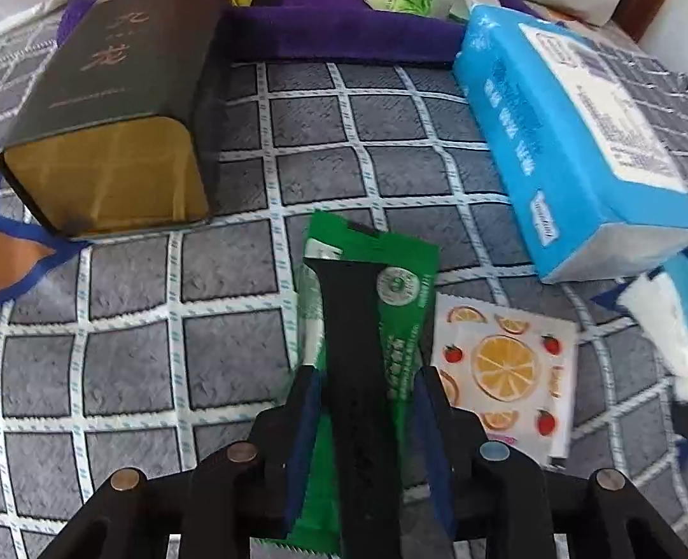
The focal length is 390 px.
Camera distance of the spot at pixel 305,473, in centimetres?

8.4 cm

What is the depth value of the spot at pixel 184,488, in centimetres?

7.2 cm

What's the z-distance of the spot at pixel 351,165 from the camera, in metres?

0.176 m

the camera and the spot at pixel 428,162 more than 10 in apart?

Nope

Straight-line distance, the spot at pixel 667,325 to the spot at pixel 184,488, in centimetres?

22.2 cm

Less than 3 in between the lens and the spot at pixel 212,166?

Nope

